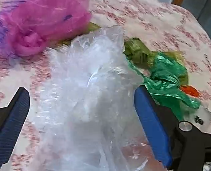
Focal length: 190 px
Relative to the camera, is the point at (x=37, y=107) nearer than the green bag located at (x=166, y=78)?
Yes.
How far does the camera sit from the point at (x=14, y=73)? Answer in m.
Approximately 0.199 m.
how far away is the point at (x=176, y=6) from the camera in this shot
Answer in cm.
41.5 cm, roughly.
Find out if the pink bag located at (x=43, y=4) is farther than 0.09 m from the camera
Yes.
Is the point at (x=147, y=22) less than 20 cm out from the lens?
No.
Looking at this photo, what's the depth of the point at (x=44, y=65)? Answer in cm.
Maybe 21.9 cm.
